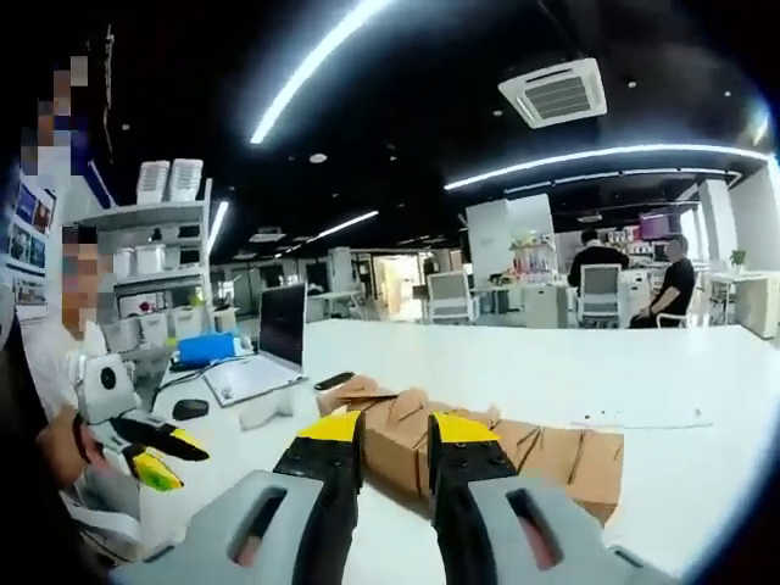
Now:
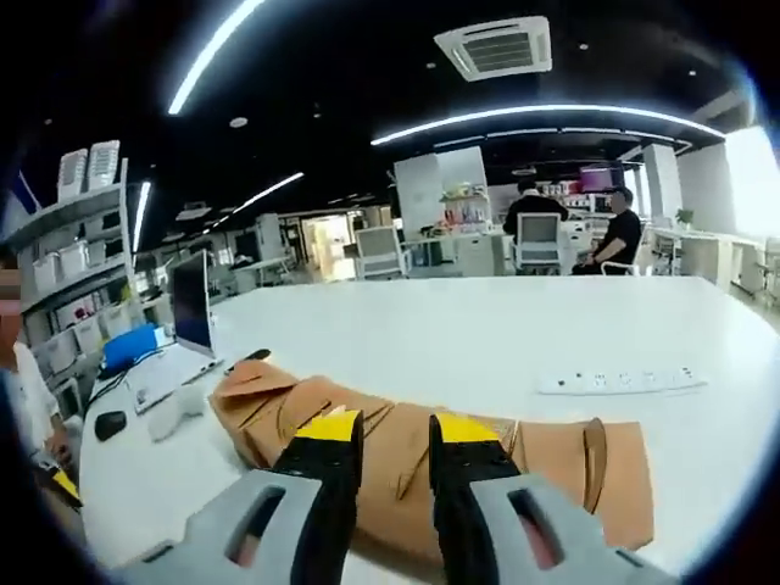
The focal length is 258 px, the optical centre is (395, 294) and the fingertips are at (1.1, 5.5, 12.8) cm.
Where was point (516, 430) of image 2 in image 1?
[536, 435]
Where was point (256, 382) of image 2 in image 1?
[363, 391]
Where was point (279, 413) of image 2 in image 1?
[390, 415]
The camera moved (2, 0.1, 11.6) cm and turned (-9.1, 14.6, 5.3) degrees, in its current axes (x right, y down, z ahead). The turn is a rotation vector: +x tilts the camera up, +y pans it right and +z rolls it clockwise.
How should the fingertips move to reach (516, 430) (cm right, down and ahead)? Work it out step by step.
Same point in image 1: (536, 435)
Lens distortion: too large to triangulate
Depth ≈ 14.1 cm
Right of the camera ≈ 8.1 cm
Down from the camera ≈ 9.2 cm
Offset = (right, down, depth) − fingertips = (8.1, 9.2, 14.1) − (1.1, 5.5, 12.8) = (7.0, 3.7, 1.3) cm
Is that point where the fingertips would close? no
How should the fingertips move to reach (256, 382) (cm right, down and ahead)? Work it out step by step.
Same point in image 1: (363, 391)
Lens distortion: too large to triangulate
Depth ≈ 22.6 cm
Right of the camera ≈ -14.3 cm
Down from the camera ≈ 9.1 cm
Offset = (right, down, depth) − fingertips = (-14.3, 9.1, 22.6) − (1.1, 5.5, 12.8) = (-15.4, 3.6, 9.8) cm
Is that point where the fingertips would close? no
